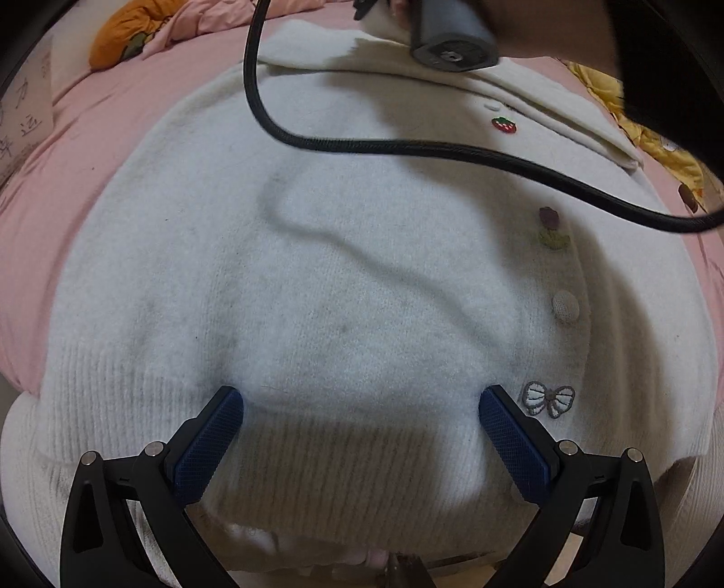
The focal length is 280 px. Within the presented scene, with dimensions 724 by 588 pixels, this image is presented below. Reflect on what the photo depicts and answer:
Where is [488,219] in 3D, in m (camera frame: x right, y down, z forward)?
(0.066, -0.045, 0.129)

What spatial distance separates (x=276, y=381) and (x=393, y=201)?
98mm

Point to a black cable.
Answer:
[407, 147]

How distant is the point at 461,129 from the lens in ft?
0.517

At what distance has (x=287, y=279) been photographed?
11.6cm

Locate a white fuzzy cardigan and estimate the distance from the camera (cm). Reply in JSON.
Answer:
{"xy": [344, 272], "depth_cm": 11.7}

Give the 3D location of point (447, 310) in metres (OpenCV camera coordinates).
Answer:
(0.035, 0.002, 0.110)

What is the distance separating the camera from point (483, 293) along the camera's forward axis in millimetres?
113

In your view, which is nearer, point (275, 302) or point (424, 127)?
point (275, 302)

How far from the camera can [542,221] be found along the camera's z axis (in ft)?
0.426

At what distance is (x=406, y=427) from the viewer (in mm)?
98

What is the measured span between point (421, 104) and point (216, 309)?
0.636ft

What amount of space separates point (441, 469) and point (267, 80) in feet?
0.924

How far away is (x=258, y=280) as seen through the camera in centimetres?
11.5

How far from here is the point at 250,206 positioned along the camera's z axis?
0.410ft

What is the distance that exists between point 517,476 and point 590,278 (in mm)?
119

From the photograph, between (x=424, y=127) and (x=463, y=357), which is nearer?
(x=463, y=357)

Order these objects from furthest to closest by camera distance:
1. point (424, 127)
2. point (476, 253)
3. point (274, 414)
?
1. point (424, 127)
2. point (476, 253)
3. point (274, 414)

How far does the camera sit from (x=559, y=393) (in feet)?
0.325
